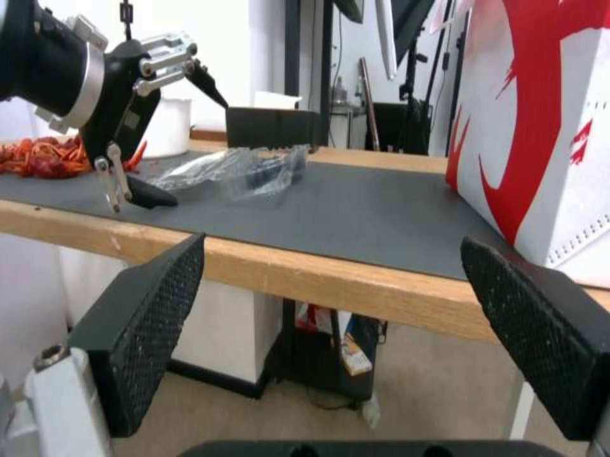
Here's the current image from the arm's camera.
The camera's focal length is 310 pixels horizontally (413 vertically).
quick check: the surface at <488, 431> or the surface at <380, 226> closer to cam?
surface at <380, 226>
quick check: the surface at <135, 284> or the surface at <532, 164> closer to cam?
surface at <135, 284>
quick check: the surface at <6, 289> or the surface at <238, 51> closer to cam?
surface at <238, 51>
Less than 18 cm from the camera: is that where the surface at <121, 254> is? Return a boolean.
False
